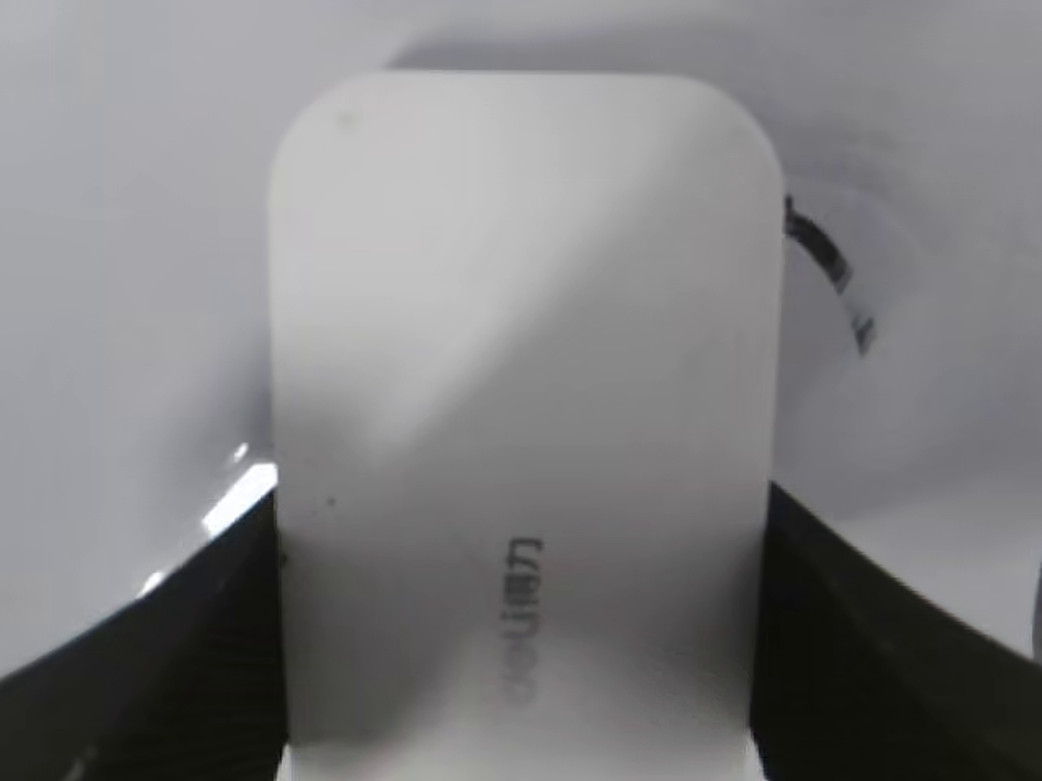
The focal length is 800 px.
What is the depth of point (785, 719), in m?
0.096
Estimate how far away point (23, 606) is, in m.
0.149
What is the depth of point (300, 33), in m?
0.127
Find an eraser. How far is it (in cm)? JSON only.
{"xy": [521, 326], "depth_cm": 9.6}
